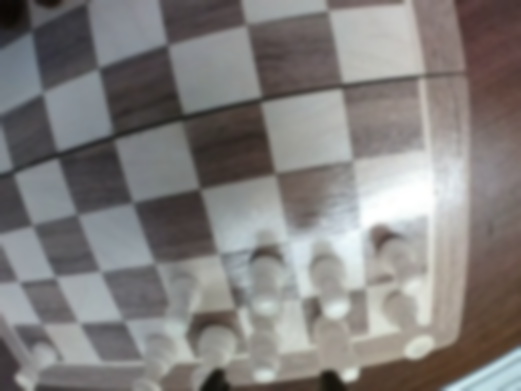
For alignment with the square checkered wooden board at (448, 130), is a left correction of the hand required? No
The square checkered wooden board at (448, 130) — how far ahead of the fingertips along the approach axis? About 6.3 centimeters
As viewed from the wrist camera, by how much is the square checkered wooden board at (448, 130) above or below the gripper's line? Up by 6.5 centimeters
